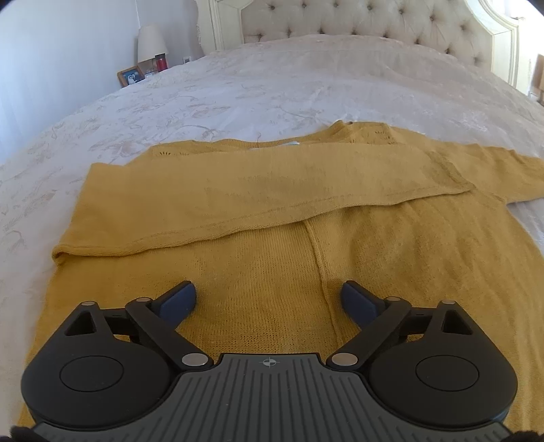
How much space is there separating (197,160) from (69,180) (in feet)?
0.635

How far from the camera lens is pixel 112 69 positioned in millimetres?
1095

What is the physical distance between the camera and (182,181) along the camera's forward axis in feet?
0.693

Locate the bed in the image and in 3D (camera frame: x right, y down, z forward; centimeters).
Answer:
(238, 88), at (-6.6, -29.6, 47.9)

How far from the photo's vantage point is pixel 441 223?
0.147 m

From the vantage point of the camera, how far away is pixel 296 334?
115 millimetres

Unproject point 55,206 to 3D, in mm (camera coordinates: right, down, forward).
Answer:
(-246, -25, 214)

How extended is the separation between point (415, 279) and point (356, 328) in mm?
42

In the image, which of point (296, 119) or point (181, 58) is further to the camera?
point (181, 58)

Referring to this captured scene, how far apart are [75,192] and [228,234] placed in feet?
0.706

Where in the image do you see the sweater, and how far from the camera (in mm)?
(272, 265), 143 mm

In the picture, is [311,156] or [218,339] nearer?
[218,339]

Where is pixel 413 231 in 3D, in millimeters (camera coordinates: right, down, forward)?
(91, 2, 145)

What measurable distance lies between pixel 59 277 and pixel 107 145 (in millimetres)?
251

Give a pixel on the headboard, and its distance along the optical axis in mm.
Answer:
(357, 20), 808 mm

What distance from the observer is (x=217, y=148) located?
0.258 meters

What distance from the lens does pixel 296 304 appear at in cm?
12.7

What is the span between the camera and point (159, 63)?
1.057m

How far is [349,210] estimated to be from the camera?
0.552ft

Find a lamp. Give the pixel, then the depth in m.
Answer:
(151, 42), 1.074 m

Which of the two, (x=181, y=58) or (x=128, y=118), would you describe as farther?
(x=181, y=58)
